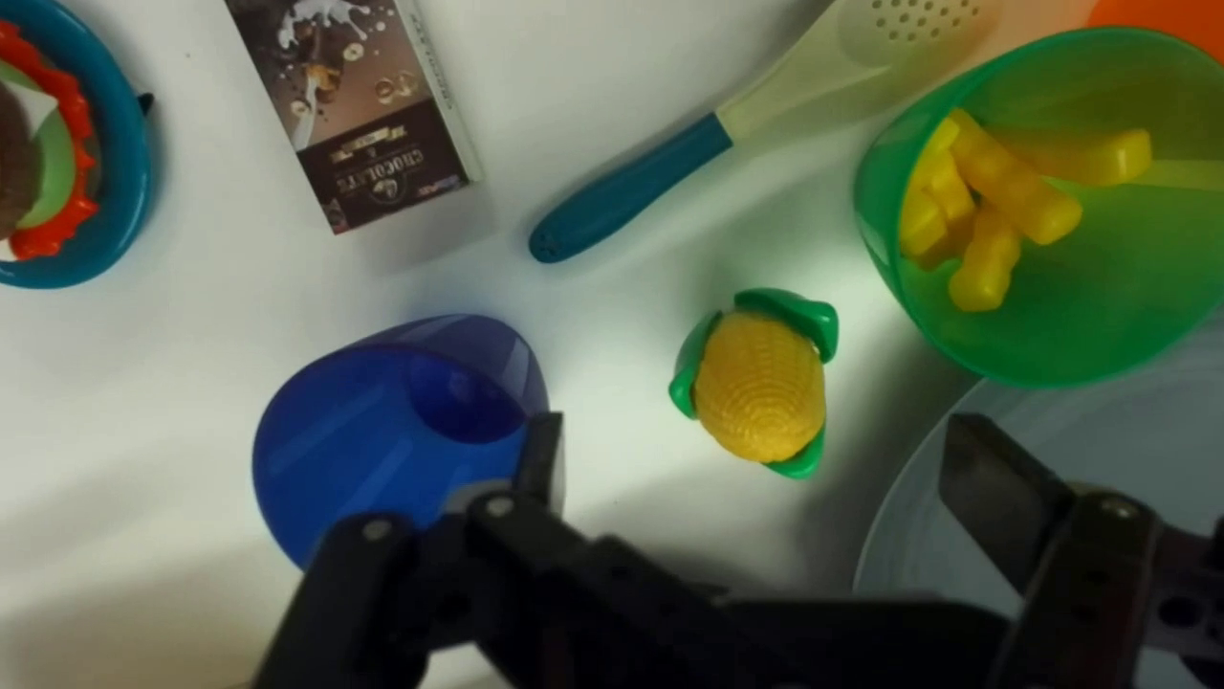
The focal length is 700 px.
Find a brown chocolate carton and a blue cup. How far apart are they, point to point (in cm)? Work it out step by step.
Brown chocolate carton: pixel (367, 104), depth: about 20.8 cm
Blue cup: pixel (354, 421), depth: about 22.6 cm
Offset across the image: about 9.7 cm
Depth offset = 22.6 - 20.8 = 1.8 cm
Total distance = sqrt(offset across the image^2 + depth offset^2) = sqrt(9.7^2 + 1.8^2) = 9.9 cm
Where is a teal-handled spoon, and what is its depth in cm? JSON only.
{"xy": [765, 107], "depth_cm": 21.4}
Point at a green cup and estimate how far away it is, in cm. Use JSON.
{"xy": [1128, 268], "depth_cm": 17.3}
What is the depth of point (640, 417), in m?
0.257
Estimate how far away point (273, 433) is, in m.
0.179
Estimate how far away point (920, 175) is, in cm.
19.4
